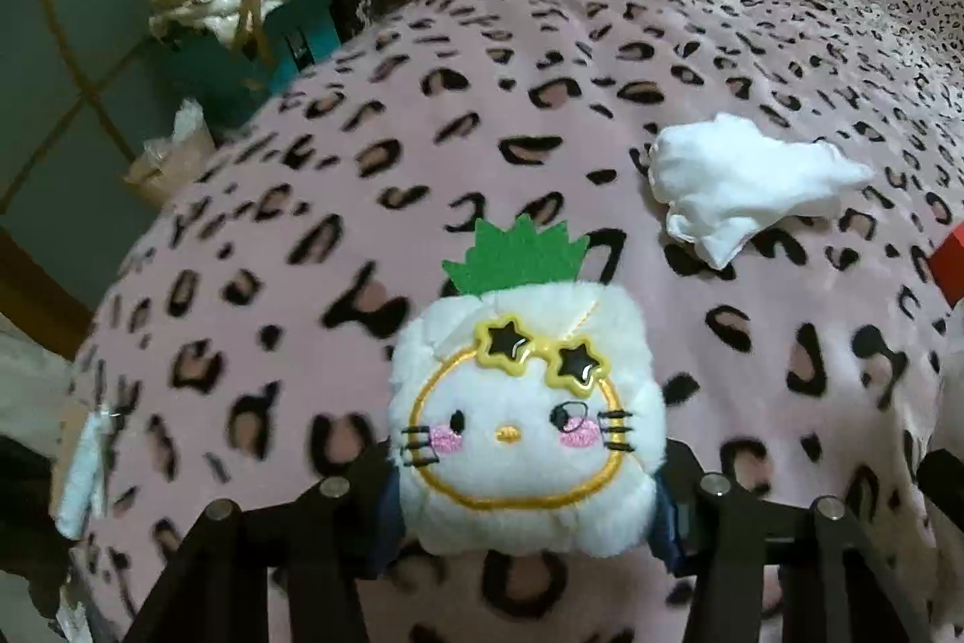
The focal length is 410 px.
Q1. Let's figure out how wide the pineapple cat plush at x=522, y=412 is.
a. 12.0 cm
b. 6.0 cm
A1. b

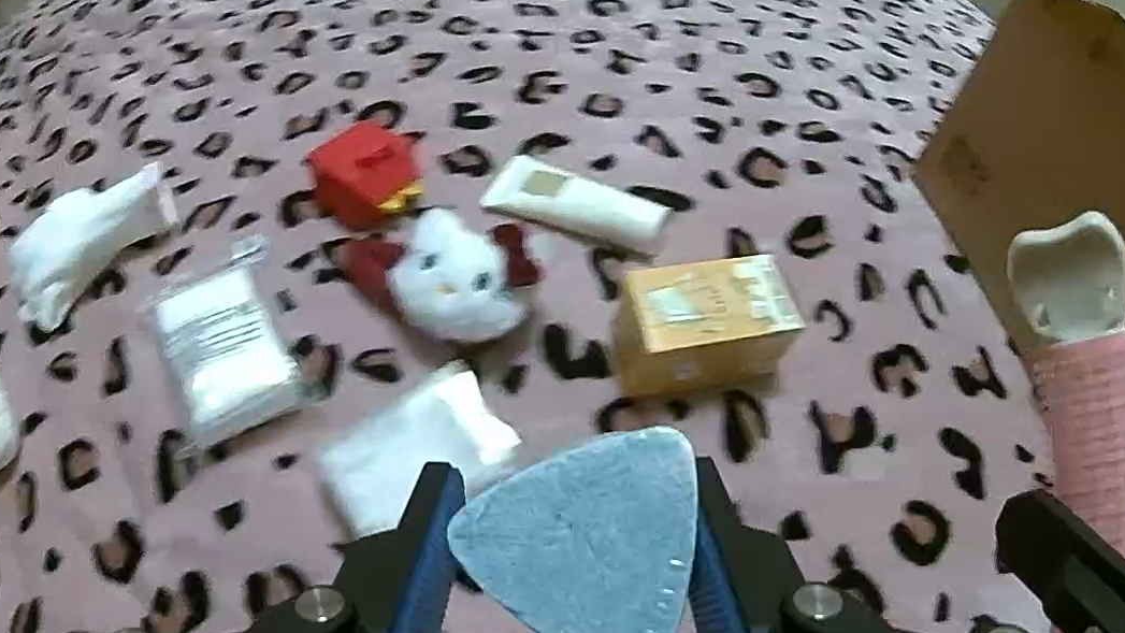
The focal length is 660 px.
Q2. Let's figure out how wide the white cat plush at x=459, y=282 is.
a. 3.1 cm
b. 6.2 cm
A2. b

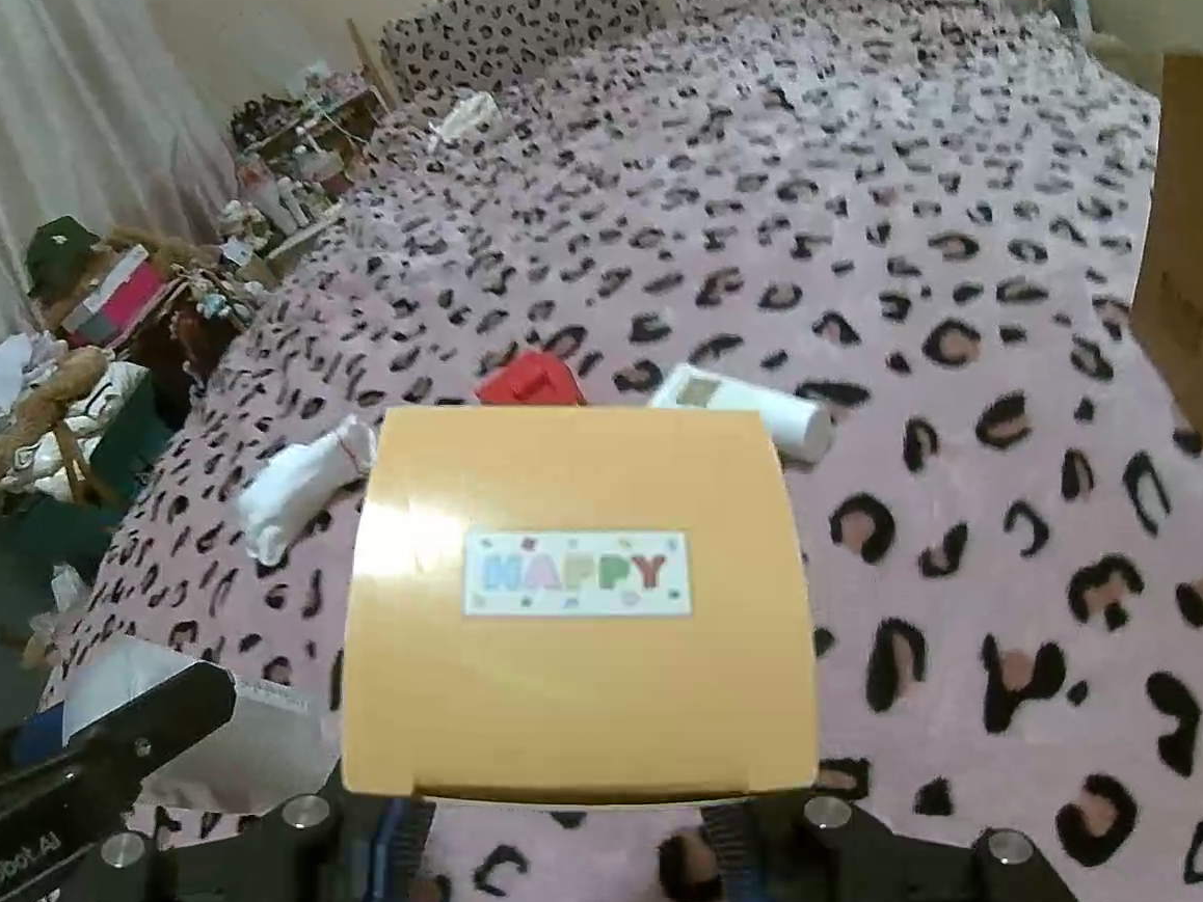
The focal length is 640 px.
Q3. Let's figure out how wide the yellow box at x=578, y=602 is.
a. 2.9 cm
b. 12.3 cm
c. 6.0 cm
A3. c

